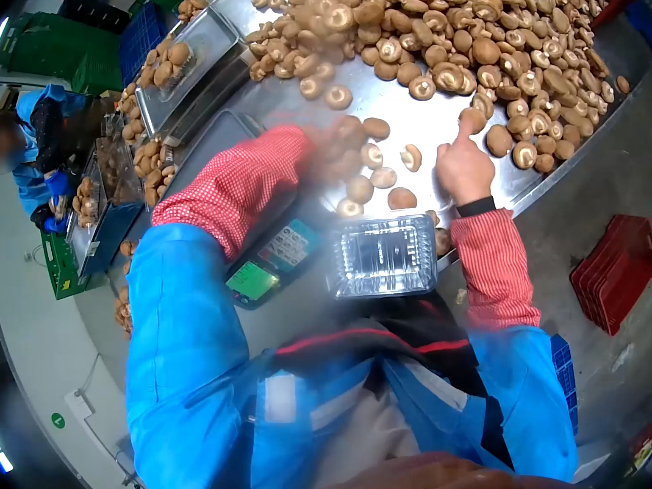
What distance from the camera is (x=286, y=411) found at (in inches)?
6.28

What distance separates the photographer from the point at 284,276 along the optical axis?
21.72 inches

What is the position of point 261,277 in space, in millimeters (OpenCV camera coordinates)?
(-136, 71, 539)

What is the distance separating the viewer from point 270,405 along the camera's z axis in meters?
0.17

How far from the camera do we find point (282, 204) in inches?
15.63

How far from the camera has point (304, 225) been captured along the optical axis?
47.8 cm

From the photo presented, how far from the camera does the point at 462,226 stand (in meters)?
0.32

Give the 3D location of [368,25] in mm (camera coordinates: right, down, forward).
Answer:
(76, -410, 355)

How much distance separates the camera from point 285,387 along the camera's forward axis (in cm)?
18.0

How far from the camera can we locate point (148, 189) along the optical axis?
585 millimetres

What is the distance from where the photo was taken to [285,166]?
333 mm
